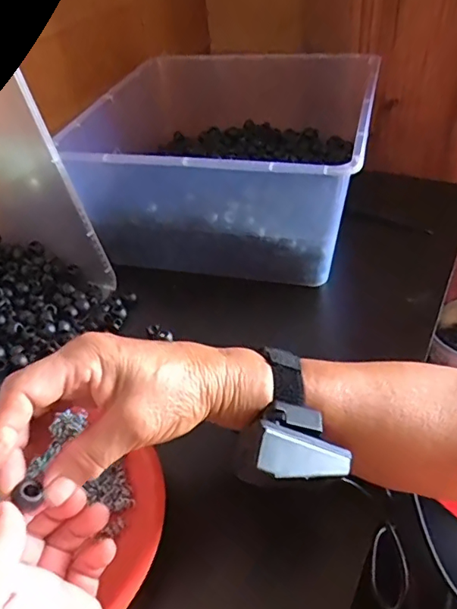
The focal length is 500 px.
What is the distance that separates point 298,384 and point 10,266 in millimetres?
346

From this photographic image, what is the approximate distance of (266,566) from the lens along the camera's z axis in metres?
0.364

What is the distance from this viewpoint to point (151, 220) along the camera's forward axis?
51.8 cm

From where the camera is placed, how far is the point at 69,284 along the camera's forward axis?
51.5 centimetres

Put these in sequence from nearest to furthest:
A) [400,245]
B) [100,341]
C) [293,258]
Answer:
[100,341]
[293,258]
[400,245]

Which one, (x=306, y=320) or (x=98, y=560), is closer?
(x=98, y=560)

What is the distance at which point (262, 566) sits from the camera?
0.365 m

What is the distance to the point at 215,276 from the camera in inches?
21.61

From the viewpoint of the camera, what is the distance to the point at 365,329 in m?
0.514

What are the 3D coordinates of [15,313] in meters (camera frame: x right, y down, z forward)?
(-0.205, 0.008, 0.486)

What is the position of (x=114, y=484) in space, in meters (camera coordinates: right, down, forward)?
(-0.082, 0.129, 0.359)

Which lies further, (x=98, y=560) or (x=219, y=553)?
(x=219, y=553)

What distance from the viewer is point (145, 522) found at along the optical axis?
330 mm

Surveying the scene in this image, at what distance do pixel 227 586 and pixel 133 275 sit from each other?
31.7 cm

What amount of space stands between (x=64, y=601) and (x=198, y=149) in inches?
19.87

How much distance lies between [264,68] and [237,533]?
53.6 cm

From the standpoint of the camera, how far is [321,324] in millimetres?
534

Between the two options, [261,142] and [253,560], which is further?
[261,142]

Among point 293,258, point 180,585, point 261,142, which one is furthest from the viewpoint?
point 261,142

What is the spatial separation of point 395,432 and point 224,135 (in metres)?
0.452

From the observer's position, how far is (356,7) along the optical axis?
61.2 centimetres

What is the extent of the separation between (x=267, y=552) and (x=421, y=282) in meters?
0.309

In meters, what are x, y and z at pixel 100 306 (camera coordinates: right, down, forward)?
(-0.128, 0.002, 0.502)
